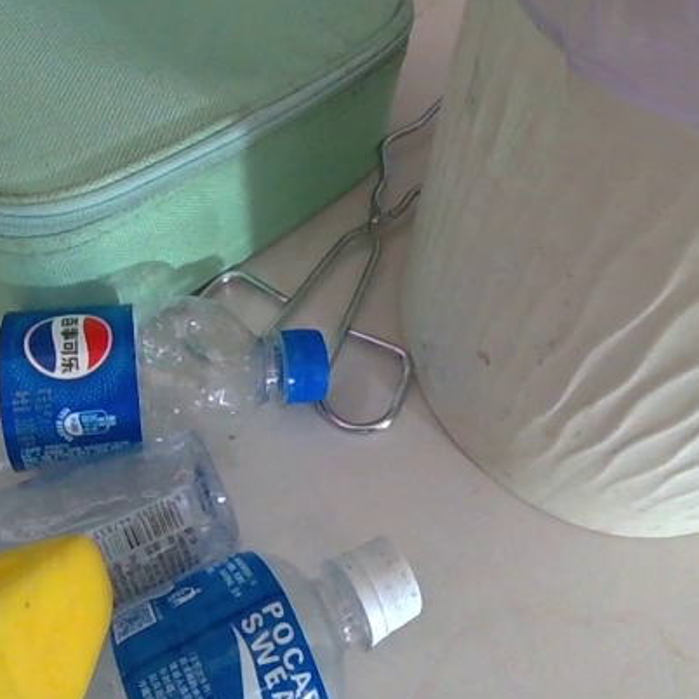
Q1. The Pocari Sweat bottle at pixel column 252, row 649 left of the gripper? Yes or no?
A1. yes

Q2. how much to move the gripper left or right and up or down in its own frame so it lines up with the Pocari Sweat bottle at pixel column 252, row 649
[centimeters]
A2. 5.3 centimeters to the left / 9.3 centimeters down

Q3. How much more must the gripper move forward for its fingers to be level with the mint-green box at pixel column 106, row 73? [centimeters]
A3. 19.5 centimeters

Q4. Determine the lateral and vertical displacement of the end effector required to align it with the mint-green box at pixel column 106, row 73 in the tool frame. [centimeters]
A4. 12.4 centimeters to the left / 4.4 centimeters up

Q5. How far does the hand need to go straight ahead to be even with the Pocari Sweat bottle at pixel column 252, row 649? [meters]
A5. 0.060 meters

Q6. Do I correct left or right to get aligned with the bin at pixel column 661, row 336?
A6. right

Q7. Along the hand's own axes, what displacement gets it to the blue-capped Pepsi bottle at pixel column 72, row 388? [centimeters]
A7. 12.2 centimeters to the left / 4.6 centimeters down / 12.0 centimeters forward

